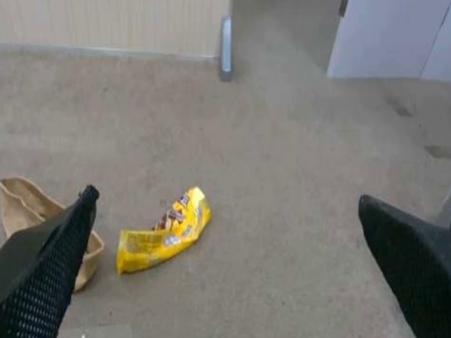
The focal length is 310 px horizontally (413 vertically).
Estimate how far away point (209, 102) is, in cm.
90.7
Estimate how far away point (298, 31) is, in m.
1.405
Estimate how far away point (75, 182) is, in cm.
64.0
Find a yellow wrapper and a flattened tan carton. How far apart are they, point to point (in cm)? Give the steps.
Yellow wrapper: pixel (164, 231), depth ≈ 53.5 cm
Flattened tan carton: pixel (28, 206), depth ≈ 50.4 cm
Offset in the image plane ≈ 22.1 cm
Depth offset = 53.5 - 50.4 = 3.1 cm
Total distance = sqrt(offset in the image plane^2 + depth offset^2) = sqrt(22.1^2 + 3.1^2) = 22.3 cm
